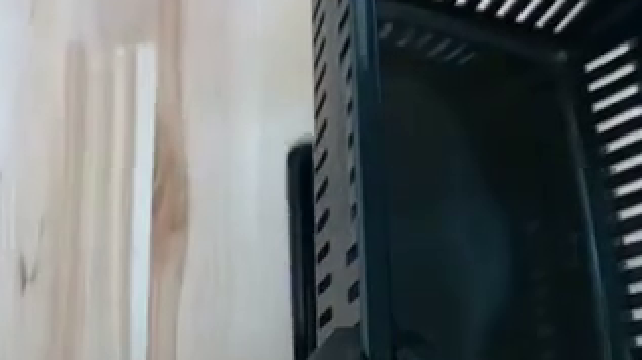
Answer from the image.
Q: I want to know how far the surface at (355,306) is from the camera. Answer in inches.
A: Around 4.3 inches
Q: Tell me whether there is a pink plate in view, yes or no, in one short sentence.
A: No, there is no pink plate in view.
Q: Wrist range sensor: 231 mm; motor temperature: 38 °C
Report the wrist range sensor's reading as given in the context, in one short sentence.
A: The wrist range sensor reads 231 mm.
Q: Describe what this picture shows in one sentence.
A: A dark plastic basket with slotted sides sits on a light wooden surface, with a dark, rounded object partly visible beside it.
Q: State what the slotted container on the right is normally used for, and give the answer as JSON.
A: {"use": "holding and storing items"}
